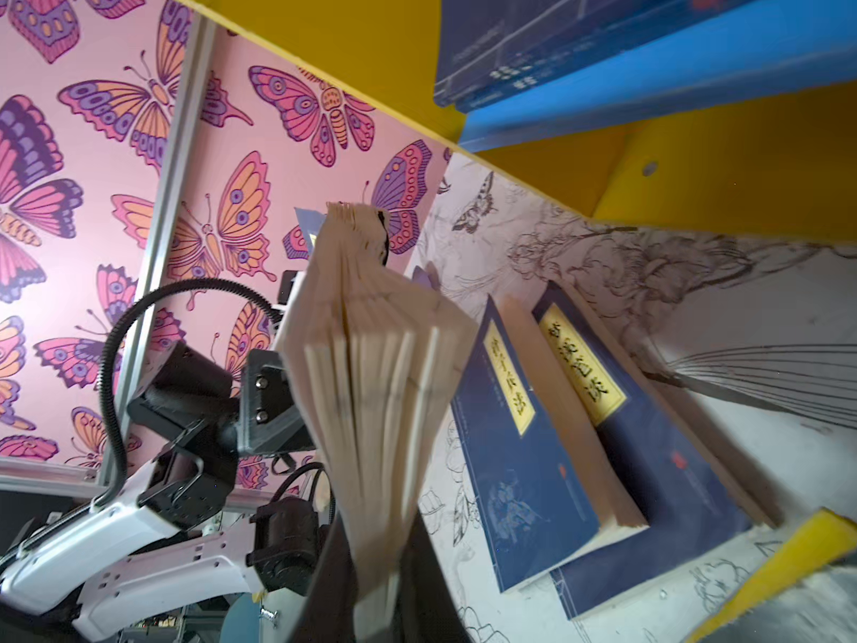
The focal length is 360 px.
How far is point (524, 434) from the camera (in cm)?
27.3
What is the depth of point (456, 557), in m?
0.348
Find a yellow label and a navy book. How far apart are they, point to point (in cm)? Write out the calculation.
Yellow label: pixel (600, 394), depth ~ 24.6 cm
Navy book: pixel (518, 43), depth ~ 15.5 cm
Offset across the image ~ 18.4 cm
Depth offset = 24.6 - 15.5 = 9.1 cm
Straight-line distance = sqrt(offset across the image**2 + depth offset**2) = sqrt(18.4**2 + 9.1**2) = 20.5 cm
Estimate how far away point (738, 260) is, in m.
0.207
